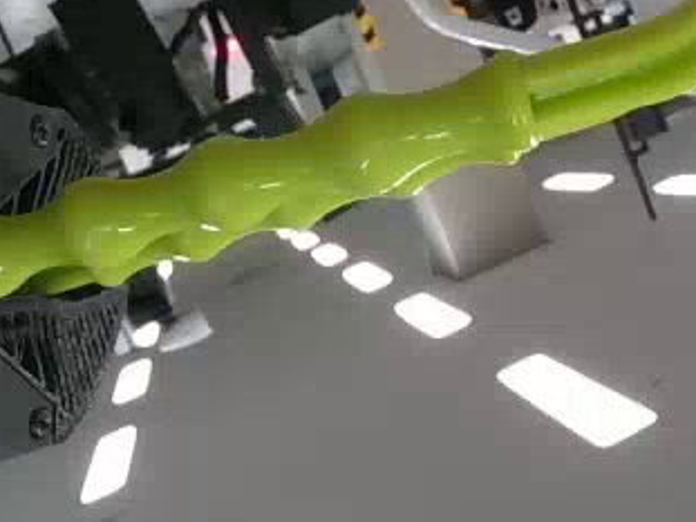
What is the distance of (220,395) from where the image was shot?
5006 mm

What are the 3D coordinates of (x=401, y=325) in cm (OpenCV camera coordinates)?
(30.2, 35.8, 483.6)

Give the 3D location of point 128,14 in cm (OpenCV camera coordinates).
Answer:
(-11.4, -12.9, 47.3)

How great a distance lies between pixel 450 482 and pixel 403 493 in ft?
0.61

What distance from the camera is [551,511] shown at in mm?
2766

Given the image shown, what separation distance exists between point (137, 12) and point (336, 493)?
124.52 inches

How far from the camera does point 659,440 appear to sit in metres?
2.88

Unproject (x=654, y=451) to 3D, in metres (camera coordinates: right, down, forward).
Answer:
(1.018, 0.632, 2.834)

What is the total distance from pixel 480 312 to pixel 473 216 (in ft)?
3.35

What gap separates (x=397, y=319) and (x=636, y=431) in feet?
7.04

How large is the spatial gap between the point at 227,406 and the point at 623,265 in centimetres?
223.1

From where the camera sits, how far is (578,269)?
4540 millimetres

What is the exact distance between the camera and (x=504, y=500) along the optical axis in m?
2.94

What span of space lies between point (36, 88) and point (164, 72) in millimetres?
66

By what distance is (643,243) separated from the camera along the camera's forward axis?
447.5 cm

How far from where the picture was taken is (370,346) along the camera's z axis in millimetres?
4747

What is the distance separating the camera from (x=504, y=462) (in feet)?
10.32

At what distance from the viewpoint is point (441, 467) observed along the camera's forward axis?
10.889ft
